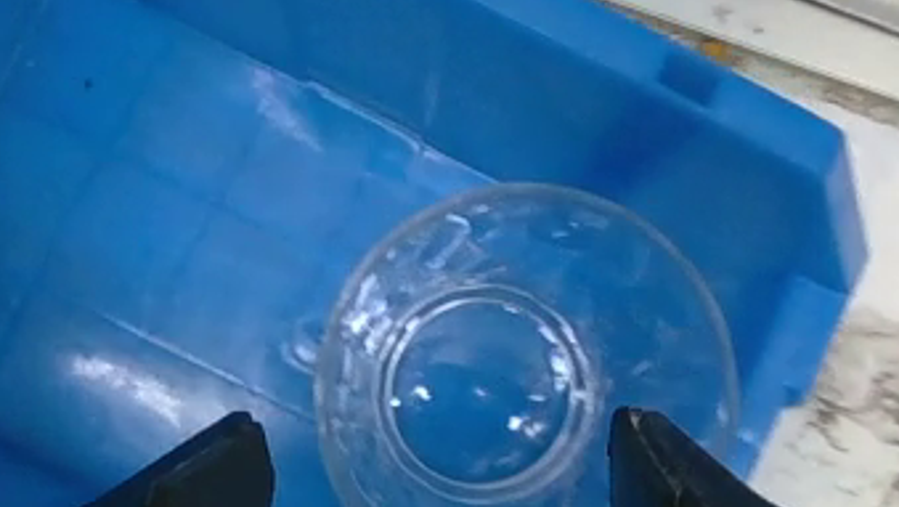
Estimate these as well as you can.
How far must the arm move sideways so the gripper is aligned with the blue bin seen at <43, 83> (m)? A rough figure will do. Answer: left: 0.11
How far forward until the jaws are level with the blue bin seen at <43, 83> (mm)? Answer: 149
